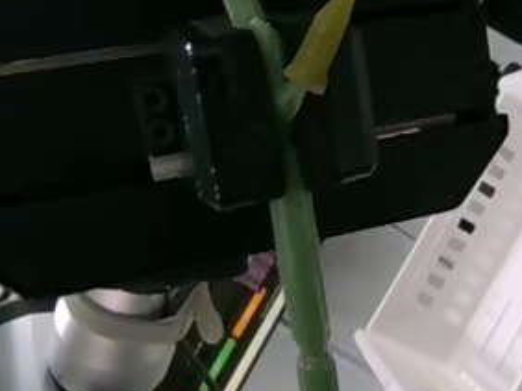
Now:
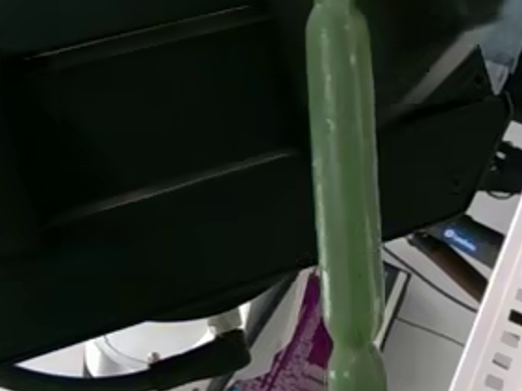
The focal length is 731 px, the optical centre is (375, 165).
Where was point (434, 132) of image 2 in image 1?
[448, 138]
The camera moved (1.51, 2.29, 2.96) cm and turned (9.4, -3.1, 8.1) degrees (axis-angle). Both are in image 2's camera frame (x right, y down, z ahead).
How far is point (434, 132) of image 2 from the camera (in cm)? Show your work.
Same point in image 1: (448, 138)
Lens distortion: small
Without the rotation = (448, 138) rotated by (-9.4, 3.1, -8.1) degrees = (493, 245)
Shift in y = 245 - 132 = 113 px
Pixels from centre = 245 - 165 = 80 px
Depth = (focal length · move down - pixels from centre · move ahead) / shift = (731 · 2.29 - 80 · 2.96) / 113 = (1673.99 - 236.8) / 113 = 1437.19 / 113 = 12.7 cm
